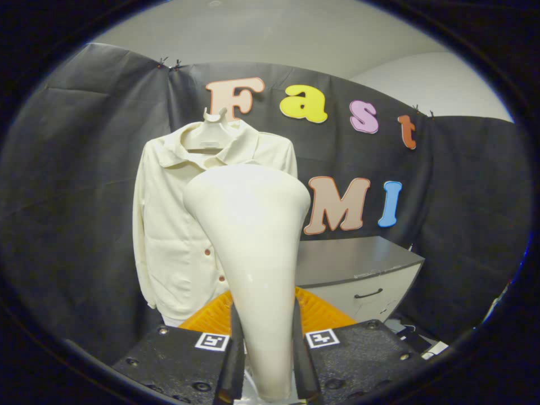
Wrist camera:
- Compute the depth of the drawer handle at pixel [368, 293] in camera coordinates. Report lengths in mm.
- The drawer handle at pixel [368, 293] sits about 457mm away.
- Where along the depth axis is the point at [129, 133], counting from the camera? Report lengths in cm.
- Depth: 50.6cm.
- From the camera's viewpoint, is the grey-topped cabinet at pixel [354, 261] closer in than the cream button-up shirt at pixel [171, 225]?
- No
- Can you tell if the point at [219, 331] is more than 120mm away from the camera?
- No
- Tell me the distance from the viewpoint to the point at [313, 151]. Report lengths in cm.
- Looks like 80.2cm.
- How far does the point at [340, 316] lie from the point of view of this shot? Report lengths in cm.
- Looks like 8.1cm.
